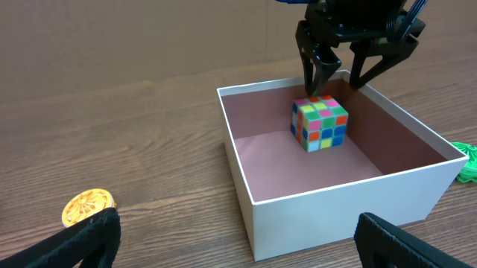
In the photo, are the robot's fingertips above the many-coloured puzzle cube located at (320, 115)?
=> no
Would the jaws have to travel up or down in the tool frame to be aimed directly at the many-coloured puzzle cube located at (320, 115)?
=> down
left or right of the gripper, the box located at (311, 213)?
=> right
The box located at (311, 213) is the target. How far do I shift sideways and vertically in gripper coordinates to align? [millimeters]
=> right: 60; down: 72
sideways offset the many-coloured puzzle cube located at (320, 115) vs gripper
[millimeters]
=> right: 109
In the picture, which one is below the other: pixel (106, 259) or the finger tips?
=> pixel (106, 259)
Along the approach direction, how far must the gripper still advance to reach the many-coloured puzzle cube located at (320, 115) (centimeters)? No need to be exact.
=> 23
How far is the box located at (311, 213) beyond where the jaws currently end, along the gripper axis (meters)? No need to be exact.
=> 0.08
